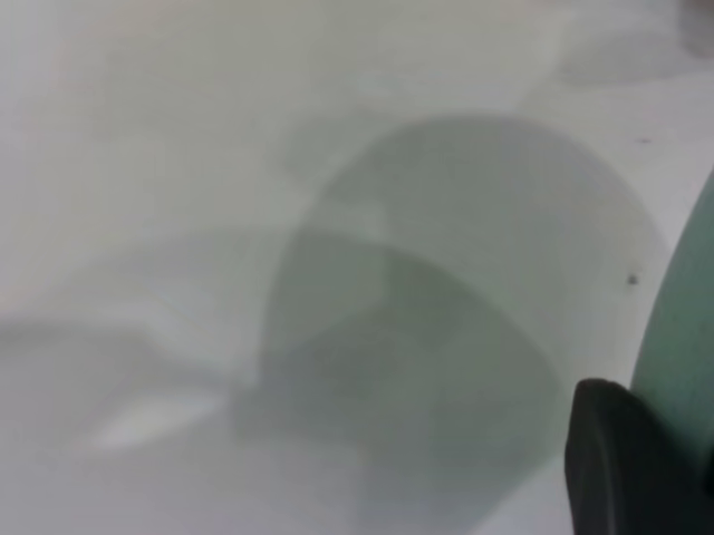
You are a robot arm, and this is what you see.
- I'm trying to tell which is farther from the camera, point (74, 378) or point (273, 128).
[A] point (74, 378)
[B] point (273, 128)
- B
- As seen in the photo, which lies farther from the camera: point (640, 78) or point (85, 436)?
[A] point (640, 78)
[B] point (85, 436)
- A
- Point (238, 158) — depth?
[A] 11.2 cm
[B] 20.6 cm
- B
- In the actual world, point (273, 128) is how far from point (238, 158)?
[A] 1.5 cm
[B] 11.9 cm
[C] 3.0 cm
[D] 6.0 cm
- A
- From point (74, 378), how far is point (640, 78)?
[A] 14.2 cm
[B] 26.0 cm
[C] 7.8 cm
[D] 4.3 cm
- B
